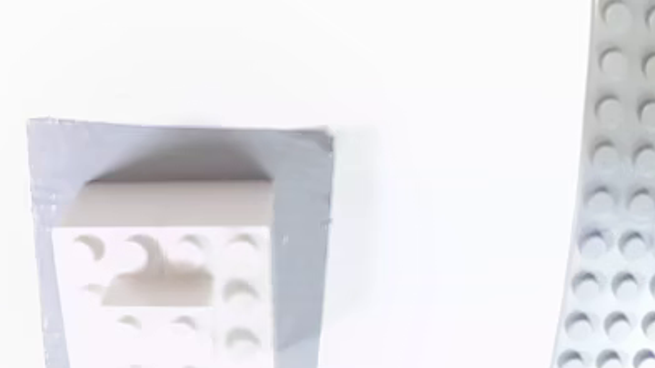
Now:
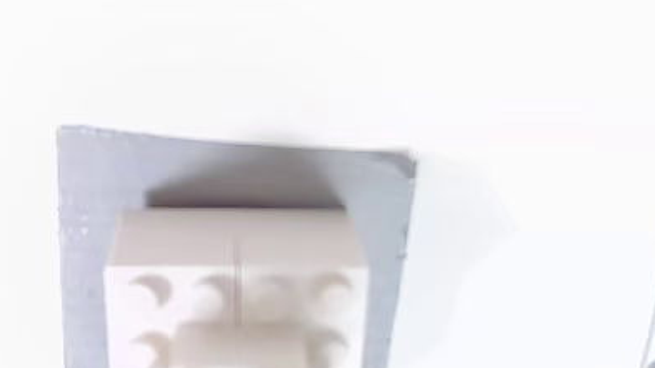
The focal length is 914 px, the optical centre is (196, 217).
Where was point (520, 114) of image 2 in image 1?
[424, 92]
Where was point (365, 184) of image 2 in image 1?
[290, 158]
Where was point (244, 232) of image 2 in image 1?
[183, 201]
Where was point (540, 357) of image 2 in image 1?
[461, 309]
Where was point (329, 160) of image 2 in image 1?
[257, 139]
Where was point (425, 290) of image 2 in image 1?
[350, 250]
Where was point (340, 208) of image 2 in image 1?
[267, 180]
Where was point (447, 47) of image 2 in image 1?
[355, 38]
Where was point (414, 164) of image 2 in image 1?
[331, 139]
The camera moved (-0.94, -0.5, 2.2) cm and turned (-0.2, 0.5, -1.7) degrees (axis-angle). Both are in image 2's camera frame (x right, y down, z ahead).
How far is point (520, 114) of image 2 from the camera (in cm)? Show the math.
Same point in image 1: (424, 92)
Lens distortion: too large to triangulate
Estimated depth ≈ 12.0 cm
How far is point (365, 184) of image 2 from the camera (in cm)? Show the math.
Same point in image 1: (290, 158)
Lens distortion: small
With the camera's turn undone = (290, 158) rotated by (0.2, -0.5, 1.7) degrees = (284, 158)
Parallax in x = 284 − 365 = -81 px
Pixels from centre = 284 − 196 = 88 px
Depth = (focal length × move right − pixels from centre × move ahead) ÷ parallax = (914 × (-0.94) − 88 × 2.2) ÷ (-81) = (-859.16 − 193.6) ÷ (-81) = -1052.76 ÷ (-81) = 13.0 cm
